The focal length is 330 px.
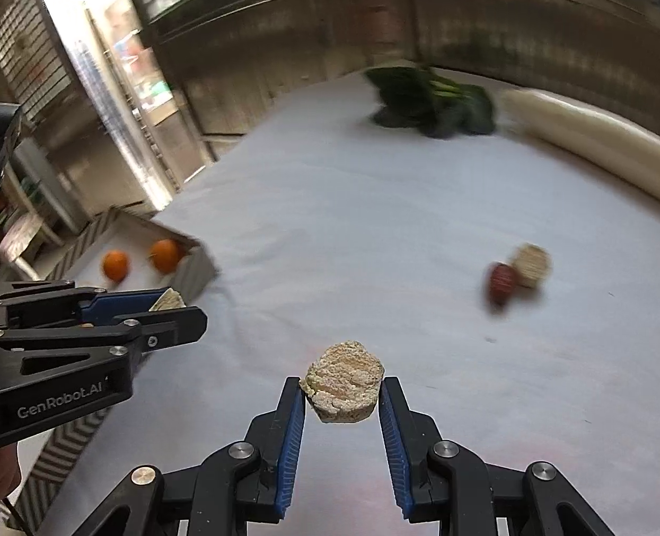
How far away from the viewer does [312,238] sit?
27.1 cm

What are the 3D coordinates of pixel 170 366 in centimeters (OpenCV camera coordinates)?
(-12.0, 7.1, 21.6)

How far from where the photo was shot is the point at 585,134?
9.98 inches

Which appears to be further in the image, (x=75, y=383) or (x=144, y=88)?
(x=144, y=88)

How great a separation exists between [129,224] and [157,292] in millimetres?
242

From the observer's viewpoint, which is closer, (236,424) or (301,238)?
(236,424)

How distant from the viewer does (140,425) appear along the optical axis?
0.613ft

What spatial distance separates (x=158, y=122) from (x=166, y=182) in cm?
40.4

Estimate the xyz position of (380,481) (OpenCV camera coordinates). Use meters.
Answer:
(0.026, 0.110, 0.142)

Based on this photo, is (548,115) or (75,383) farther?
(548,115)

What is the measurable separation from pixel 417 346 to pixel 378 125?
30.5cm

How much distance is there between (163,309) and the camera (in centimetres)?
15.3

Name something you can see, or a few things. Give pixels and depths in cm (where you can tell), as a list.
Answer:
- long white radish (614, 151)
- red fruit (503, 283): 18.9 cm

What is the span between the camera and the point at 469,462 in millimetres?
64

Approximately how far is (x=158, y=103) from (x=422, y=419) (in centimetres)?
213.6

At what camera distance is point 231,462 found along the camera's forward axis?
0.067 m

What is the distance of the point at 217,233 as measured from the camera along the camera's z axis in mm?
306

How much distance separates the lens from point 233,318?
233mm
